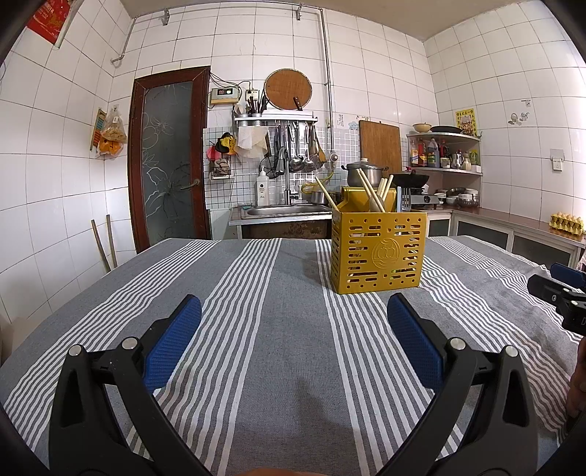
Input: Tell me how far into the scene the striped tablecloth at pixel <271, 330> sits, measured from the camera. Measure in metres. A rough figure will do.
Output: About 0.26 m from the camera.
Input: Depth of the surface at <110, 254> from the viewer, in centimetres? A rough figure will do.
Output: Somewhere near 136 cm.
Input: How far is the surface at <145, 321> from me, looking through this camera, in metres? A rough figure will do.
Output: Maybe 0.24 m.
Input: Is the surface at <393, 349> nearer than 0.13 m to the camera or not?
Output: no
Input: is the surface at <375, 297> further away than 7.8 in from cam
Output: yes
